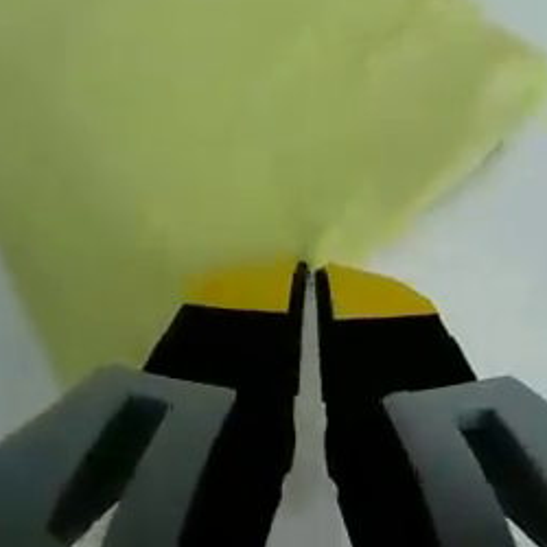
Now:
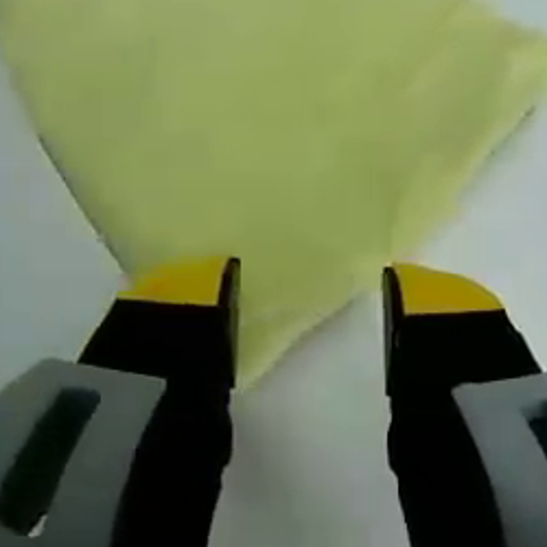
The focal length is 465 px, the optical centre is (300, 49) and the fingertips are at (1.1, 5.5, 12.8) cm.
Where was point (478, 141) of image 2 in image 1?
[447, 156]
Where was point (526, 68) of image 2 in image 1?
[511, 85]
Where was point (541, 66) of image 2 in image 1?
[529, 85]
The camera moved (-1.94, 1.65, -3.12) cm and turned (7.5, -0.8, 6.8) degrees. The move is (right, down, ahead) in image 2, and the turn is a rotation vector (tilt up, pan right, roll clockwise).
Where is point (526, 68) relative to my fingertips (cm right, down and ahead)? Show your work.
Same point in image 1: (511, 85)
Lens distortion: noticeable, but triangulation still works here
With the camera's turn undone = (511, 85) rotated by (-7.5, 0.8, -6.8) degrees = (529, 121)
Parallax in y = 121 - 68 = 53 px
Pixels from centre = 121 - 49 = 72 px
Depth = (focal length * move down - pixels from centre * move ahead) / parallax = (465 * 1.65 - 72 * (-3.12)) / 53 = (767.25 - (-224.64)) / 53 = 991.89 / 53 = 18.7 cm
Right of the camera ≈ 9.9 cm
Down from the camera ≈ 0.8 cm
From the fingertips = (right, down, depth) - fingertips = (9.9, 0.8, 18.7) - (1.1, 5.5, 12.8) = (8.8, -4.7, 5.9) cm
Would closing now pinch that exact spot? no
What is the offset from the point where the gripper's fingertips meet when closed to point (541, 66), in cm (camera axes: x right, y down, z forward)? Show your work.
Same point in image 1: (529, 85)
Lens distortion: noticeable, but triangulation still works here
With the camera's turn undone = (529, 85) rotated by (-7.5, 0.8, -6.8) degrees = (547, 119)
Parallax in y = 119 - 66 = 53 px
Pixels from centre = 119 - 49 = 70 px
Depth = (focal length * move down - pixels from centre * move ahead) / parallax = (465 * 1.65 - 70 * (-3.12)) / 53 = (767.25 - (-218.4)) / 53 = 985.65 / 53 = 18.6 cm
Right of the camera ≈ 10.7 cm
Down from the camera ≈ 0.7 cm
From the fingertips = (right, down, depth) - fingertips = (10.7, 0.7, 18.6) - (1.1, 5.5, 12.8) = (9.6, -4.8, 5.8) cm
Would closing now pinch that exact spot? no
